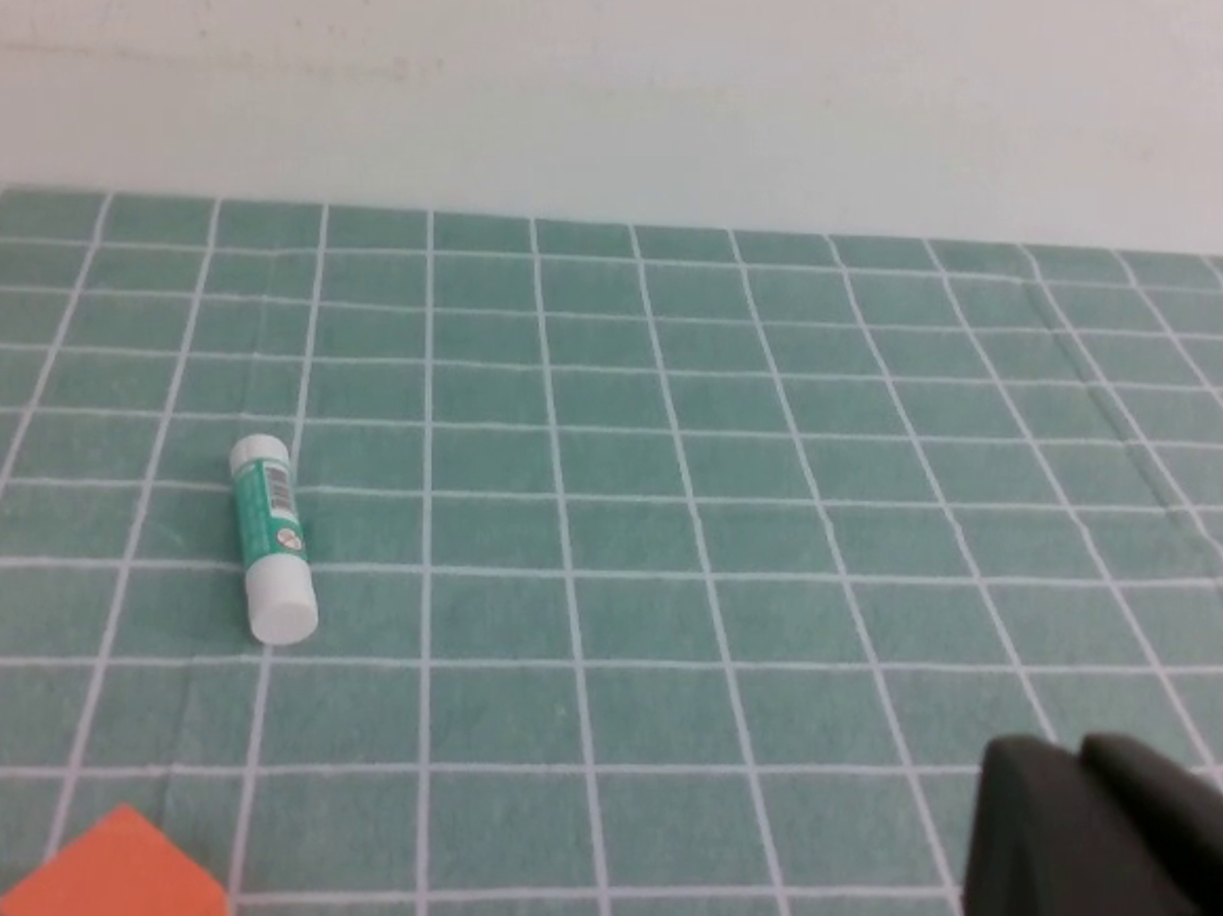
<question>the glue stick how wide</question>
<answer>2.0 centimetres</answer>
